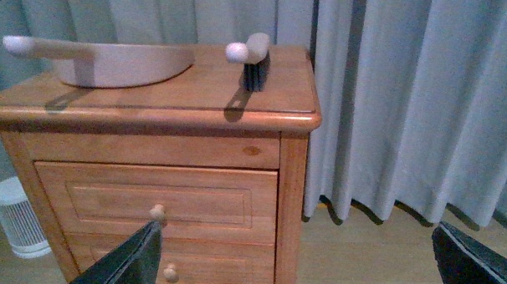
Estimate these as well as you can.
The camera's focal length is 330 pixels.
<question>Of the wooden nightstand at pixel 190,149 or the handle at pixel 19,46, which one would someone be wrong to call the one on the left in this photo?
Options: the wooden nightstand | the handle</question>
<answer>the wooden nightstand</answer>
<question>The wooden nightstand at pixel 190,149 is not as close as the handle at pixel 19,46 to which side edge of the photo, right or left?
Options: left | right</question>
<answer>left</answer>
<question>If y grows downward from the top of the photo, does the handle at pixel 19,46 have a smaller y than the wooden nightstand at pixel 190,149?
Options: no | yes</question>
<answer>yes</answer>
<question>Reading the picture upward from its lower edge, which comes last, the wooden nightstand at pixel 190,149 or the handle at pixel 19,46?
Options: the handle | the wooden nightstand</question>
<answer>the handle</answer>
